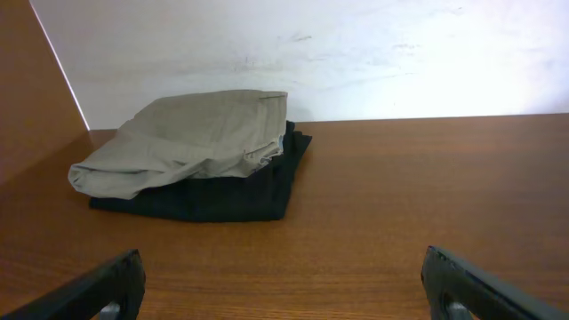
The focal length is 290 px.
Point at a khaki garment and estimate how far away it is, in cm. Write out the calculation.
Location: (202, 134)
Edge pixels: (85, 160), (285, 121)
Span in the image = √((285 - 85)² + (160 - 121)²) = 204 px
True span ≈ 29.1 cm
Distance from the camera = focal length × true span / span in the image = 290 × 29.1 / 204 = 41.4 cm
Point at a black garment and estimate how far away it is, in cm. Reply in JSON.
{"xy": [226, 199], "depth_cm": 36.1}
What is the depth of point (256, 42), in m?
0.56
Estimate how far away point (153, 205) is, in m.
0.37
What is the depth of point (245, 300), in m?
0.27
